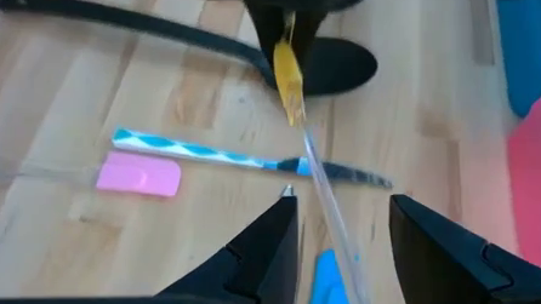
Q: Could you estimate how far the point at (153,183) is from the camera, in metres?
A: 0.313 metres
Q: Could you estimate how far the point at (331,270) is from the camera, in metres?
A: 0.288 metres
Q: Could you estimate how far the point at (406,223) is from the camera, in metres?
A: 0.089 metres
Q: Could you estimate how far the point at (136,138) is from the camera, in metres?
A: 0.325 metres
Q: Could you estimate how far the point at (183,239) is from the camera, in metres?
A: 0.300 metres
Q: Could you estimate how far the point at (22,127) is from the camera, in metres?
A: 0.334 metres
